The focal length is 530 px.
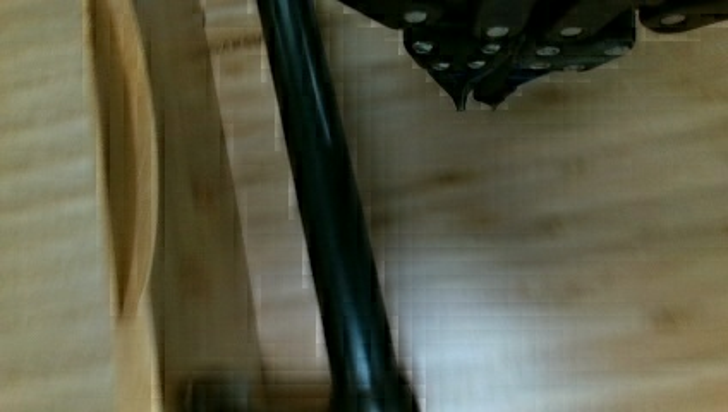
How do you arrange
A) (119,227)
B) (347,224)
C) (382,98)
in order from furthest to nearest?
(382,98) → (347,224) → (119,227)

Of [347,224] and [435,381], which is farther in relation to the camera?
[435,381]

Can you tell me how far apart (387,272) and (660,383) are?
0.383 feet

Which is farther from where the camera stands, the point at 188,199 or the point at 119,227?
the point at 188,199

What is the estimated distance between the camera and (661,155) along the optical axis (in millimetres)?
233

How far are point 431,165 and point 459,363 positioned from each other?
87 millimetres

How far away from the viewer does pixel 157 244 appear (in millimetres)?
162

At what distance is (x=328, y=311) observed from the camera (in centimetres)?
17.4

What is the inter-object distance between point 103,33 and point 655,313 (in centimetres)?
23.3

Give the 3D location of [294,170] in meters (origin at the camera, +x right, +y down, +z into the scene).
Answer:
(-0.028, -0.011, 0.189)

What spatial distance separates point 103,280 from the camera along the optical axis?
240 millimetres

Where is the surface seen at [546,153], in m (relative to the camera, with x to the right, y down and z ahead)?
(0.078, -0.021, 0.238)

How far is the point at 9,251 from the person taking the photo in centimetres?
24.9

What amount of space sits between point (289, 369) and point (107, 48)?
0.143 m

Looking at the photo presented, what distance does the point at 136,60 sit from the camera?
0.610ft

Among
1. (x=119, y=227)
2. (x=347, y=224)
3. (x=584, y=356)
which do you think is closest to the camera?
(x=119, y=227)

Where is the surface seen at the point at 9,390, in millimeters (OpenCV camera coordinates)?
(-160, 84, 232)

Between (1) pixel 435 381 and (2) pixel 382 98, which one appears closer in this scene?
(1) pixel 435 381

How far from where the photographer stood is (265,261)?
0.242m

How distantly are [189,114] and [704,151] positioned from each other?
0.726 ft

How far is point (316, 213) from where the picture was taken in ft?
0.597

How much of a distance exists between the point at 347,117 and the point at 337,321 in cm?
11.3

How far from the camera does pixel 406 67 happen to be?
25.6 cm
